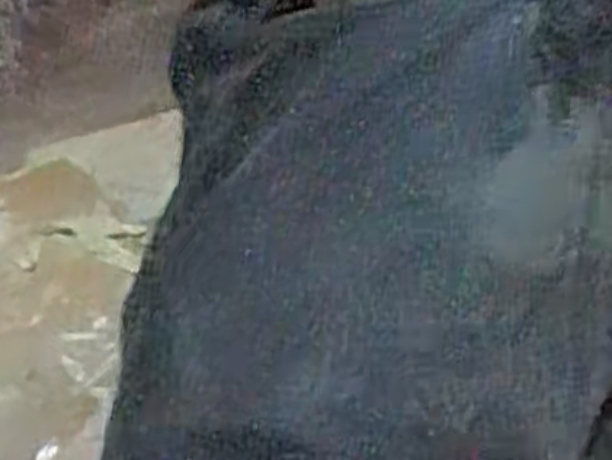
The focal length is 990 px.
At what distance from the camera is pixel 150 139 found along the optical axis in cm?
110.2

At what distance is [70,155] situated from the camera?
3.607 feet

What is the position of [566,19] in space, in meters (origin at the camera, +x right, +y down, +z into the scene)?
(0.120, -0.097, 0.448)

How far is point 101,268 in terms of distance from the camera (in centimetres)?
95.1

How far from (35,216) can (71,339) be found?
23.1cm

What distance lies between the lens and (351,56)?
0.508 m

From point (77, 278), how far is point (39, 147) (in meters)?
0.194

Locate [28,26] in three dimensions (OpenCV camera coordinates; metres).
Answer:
(-0.274, -0.202, 0.993)

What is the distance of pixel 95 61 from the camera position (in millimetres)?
1039

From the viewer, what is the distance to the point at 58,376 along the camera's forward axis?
0.800 m

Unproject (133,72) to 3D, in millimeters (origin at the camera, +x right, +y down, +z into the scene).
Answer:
(-180, -165, 1044)

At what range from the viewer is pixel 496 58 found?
0.465m

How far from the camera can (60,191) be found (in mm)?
1053

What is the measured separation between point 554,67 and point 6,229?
25.76 inches

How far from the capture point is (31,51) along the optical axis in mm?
1014
